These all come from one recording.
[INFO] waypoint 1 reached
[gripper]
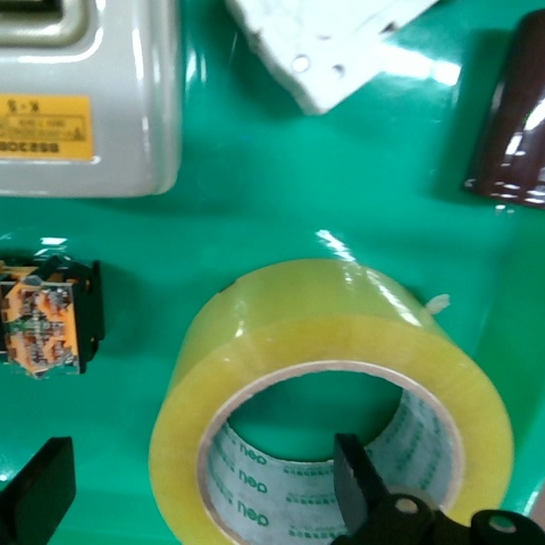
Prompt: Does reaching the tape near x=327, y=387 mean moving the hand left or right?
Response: right

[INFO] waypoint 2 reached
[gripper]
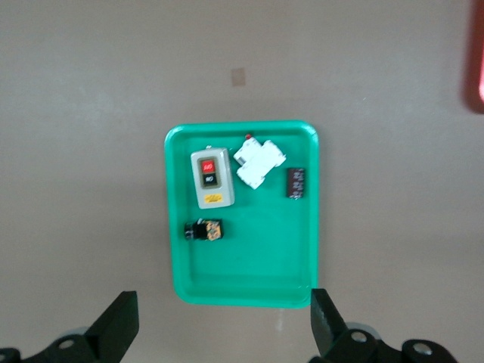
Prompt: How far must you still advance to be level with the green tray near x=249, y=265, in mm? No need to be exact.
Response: 379

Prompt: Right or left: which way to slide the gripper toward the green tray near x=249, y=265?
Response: right

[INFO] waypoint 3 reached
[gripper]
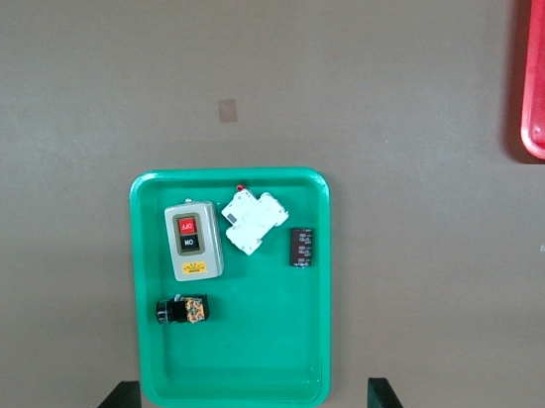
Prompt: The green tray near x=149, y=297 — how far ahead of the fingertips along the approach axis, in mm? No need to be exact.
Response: 358

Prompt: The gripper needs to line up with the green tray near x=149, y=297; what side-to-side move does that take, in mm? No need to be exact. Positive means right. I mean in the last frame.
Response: -170

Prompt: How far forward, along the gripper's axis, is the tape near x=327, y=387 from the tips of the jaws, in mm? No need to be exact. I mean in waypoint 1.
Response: 17

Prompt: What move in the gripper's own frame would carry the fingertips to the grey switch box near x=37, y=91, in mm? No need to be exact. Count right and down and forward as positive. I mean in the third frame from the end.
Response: (-33, -109, -58)

